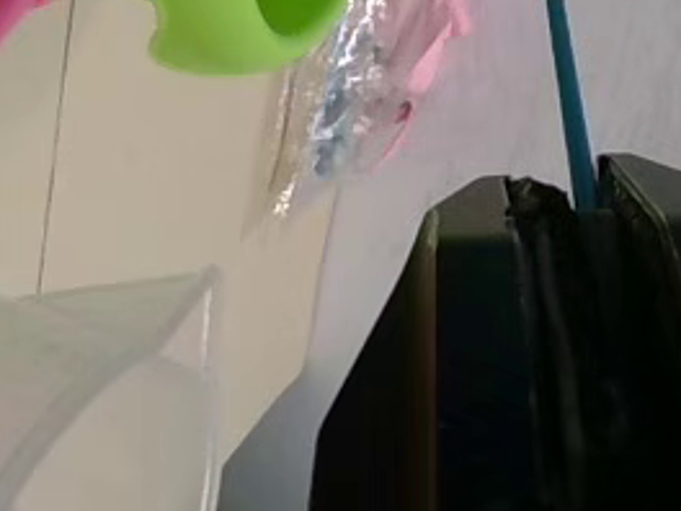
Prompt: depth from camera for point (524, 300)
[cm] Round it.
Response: About 7 cm

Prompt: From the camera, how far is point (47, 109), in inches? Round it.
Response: About 13 in

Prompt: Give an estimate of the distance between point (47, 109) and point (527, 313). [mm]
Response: About 282 mm

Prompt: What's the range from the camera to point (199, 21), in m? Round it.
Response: About 0.18 m

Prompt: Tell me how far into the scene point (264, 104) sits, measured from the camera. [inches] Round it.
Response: About 20 in

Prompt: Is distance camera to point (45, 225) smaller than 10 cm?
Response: No

